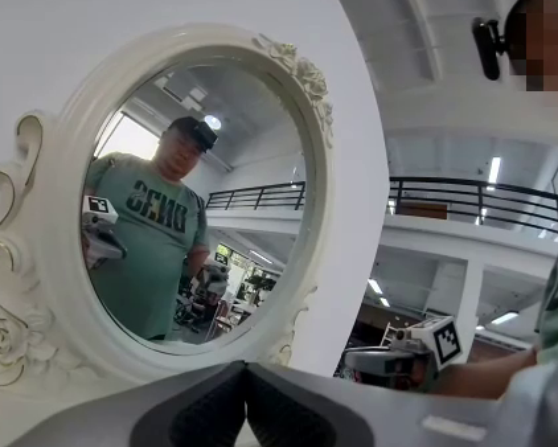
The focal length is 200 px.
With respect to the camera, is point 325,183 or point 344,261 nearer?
point 325,183

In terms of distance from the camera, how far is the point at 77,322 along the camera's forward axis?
0.130 m

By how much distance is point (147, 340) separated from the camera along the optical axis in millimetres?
223

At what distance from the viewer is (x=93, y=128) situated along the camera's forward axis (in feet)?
0.498

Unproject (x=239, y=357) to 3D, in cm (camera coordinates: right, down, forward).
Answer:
(-6.7, 25.6, 32.1)

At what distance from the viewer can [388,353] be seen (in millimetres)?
247

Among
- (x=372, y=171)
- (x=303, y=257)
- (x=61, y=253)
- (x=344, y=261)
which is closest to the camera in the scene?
(x=61, y=253)

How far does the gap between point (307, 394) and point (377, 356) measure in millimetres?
248

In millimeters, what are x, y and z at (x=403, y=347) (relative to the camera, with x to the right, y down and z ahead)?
(213, 187, 269)

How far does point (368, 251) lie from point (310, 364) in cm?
61.4

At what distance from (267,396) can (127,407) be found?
0.062 m

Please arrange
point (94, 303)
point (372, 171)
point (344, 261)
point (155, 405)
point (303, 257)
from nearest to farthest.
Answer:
point (155, 405) → point (94, 303) → point (303, 257) → point (344, 261) → point (372, 171)

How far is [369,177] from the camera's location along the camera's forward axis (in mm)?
892

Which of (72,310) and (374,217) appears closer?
(72,310)

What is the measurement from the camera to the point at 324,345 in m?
0.725

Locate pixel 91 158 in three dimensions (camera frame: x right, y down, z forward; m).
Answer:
(-0.196, -0.083, 0.161)

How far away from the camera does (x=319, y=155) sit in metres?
0.518

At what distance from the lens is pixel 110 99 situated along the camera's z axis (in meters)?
0.162

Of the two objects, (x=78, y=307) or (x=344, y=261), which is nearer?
(x=78, y=307)

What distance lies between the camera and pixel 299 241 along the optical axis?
514 mm

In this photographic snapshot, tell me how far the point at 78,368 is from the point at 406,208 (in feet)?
12.735

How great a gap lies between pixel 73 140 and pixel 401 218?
348.0 cm

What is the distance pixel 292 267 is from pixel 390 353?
289 millimetres
